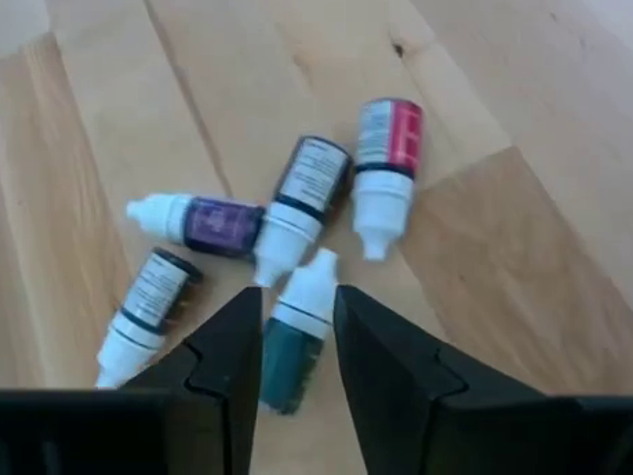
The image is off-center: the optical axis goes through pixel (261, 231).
(1) Where is the purple-labelled bottle located with respect to the camera? Answer as x, y, z in millimeters, with axes x right, y down, z forward.
Solution: (-17, -2, 140)
